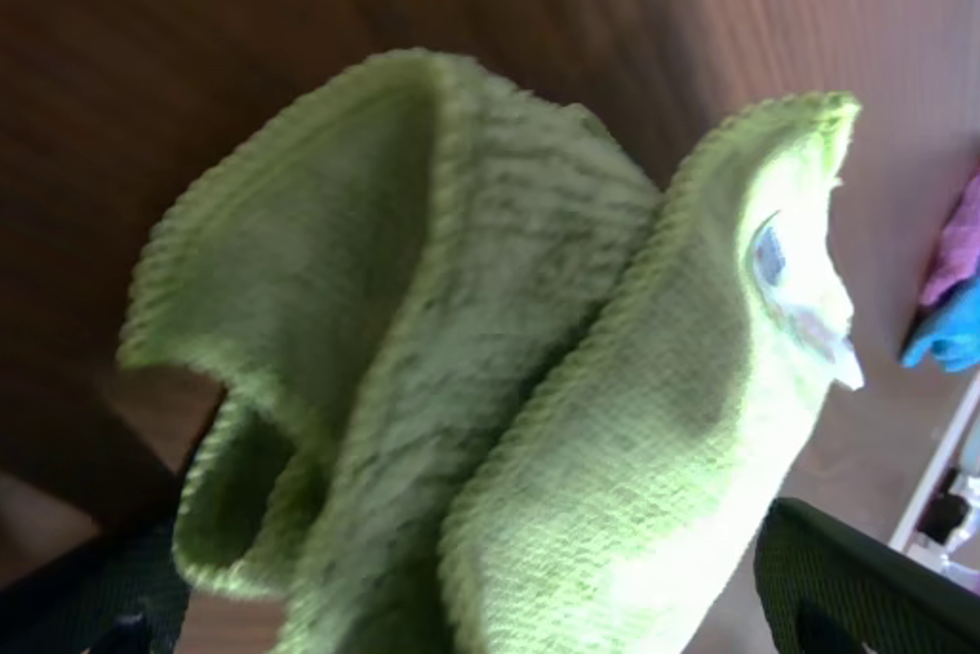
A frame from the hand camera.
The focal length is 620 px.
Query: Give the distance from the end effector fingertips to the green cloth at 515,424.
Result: From the end effector fingertips to the green cloth at 515,424 it is 1in.
